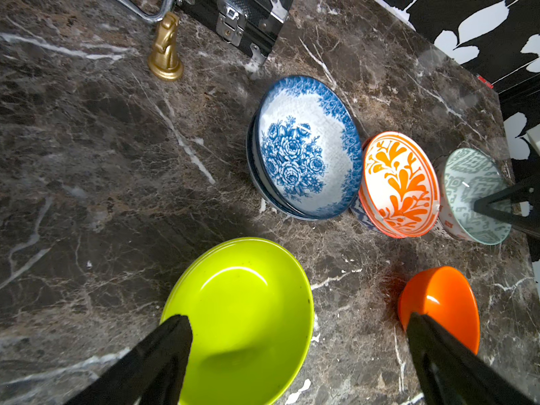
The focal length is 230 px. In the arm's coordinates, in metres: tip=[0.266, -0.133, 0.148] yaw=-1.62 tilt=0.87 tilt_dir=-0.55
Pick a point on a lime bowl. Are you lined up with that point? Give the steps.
Lime bowl: at (242, 291)
Spot straight below the gripper: (228, 293)
Error right in the image ≈ 0.013 m
Error up in the image ≈ 0.001 m
Image right, in the arm's axes = (cos(yaw), sin(yaw)) = (cos(-1.62), sin(-1.62)) = (-0.049, -0.999)
Image up, in the arm's axes = (-sin(yaw), cos(yaw)) = (0.999, -0.049)
Move = error right × image right + error up × image up = 0.013 × (-0.049, -0.999) + 0.001 × (0.999, -0.049) = (0.000, -0.013) m
Target = tip + move = (0.266, -0.133) + (0.000, -0.013) = (0.266, -0.146) m
Distance to move = √(0.000² + (-0.013)²) = 0.013 m
Lined up (within 0.02 m)? 0.013 < 0.02, so yes
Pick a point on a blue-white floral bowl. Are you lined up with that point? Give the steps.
Blue-white floral bowl: at (305, 130)
Spot straight below the gripper: (228, 293)
Error right in the image ≈ 0.062 m
Error up in the image ≈ 0.152 m
Image right, in the arm's axes = (cos(yaw), sin(yaw)) = (cos(-1.62), sin(-1.62)) = (-0.049, -0.999)
Image up, in the arm's axes = (-sin(yaw), cos(yaw)) = (0.999, -0.049)
Move = error right × image right + error up × image up = 0.062 × (-0.049, -0.999) + 0.152 × (0.999, -0.049) = (0.149, -0.069) m
Target = tip + move = (0.266, -0.133) + (0.149, -0.069) = (0.415, -0.202) m
Distance to move = √(0.149² + (-0.069)²) = 0.164 m
Lined up (within 0.02 m)? 0.164 ≥ 0.02, so no
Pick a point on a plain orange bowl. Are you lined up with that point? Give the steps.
Plain orange bowl: at (436, 294)
Spot straight below the gripper: (228, 293)
Error right in the image ≈ 0.278 m
Error up in the image ≈ -0.015 m
Image right, in the arm's axes = (cos(yaw), sin(yaw)) = (cos(-1.62), sin(-1.62)) = (-0.049, -0.999)
Image up, in the arm's axes = (-sin(yaw), cos(yaw)) = (0.999, -0.049)
Move = error right × image right + error up × image up = 0.278 × (-0.049, -0.999) + (-0.015) × (0.999, -0.049) = (-0.029, -0.277) m
Target = tip + move = (0.266, -0.133) + (-0.029, -0.277) = (0.237, -0.410) m
Distance to move = √((-0.029)² + (-0.277)²) = 0.279 m
Lined up (within 0.02 m)? 0.279 ≥ 0.02, so no
